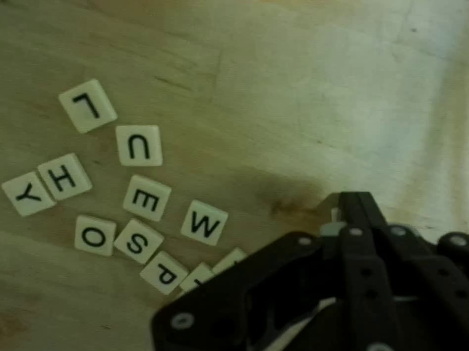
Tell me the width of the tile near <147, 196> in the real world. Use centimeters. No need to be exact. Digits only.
2
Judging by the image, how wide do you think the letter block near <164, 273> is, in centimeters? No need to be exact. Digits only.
2
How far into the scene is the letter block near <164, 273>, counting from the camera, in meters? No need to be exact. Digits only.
0.19
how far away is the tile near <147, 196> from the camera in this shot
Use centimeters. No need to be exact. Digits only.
17
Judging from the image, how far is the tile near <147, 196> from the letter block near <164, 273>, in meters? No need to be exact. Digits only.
0.04
